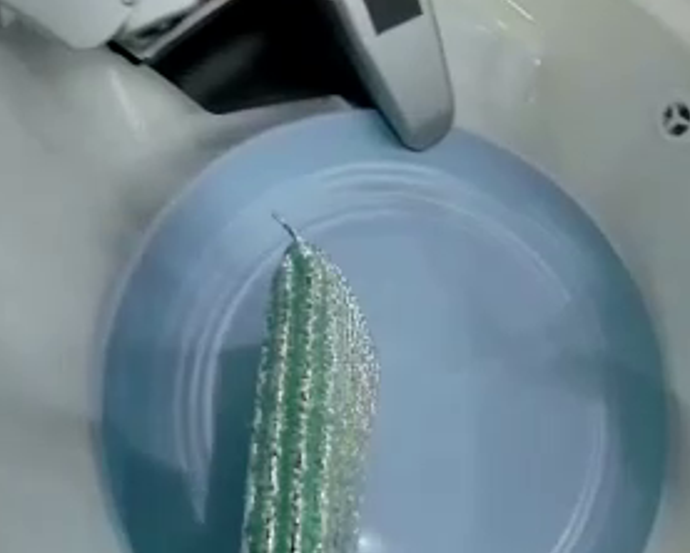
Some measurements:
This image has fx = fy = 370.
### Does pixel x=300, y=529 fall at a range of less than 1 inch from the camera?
nope

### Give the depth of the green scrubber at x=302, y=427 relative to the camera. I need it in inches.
3.1

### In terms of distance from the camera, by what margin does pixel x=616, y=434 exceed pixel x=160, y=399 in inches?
1.0

